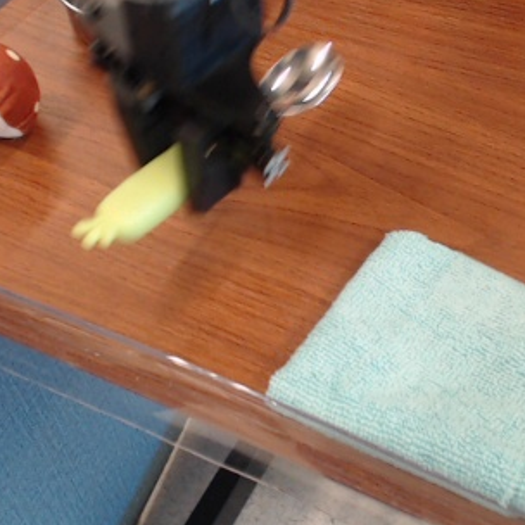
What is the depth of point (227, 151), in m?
0.398
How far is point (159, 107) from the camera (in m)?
0.421
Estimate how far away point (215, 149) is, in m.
0.391
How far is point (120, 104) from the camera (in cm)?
41.6
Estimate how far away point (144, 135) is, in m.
0.422
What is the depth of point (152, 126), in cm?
42.3
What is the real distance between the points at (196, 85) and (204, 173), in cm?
3.8
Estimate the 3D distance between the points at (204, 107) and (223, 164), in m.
0.023
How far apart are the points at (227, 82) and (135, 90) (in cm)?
4.5
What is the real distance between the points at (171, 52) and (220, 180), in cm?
6.7
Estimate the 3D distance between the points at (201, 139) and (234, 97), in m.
0.022
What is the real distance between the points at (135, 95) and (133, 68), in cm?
1.2
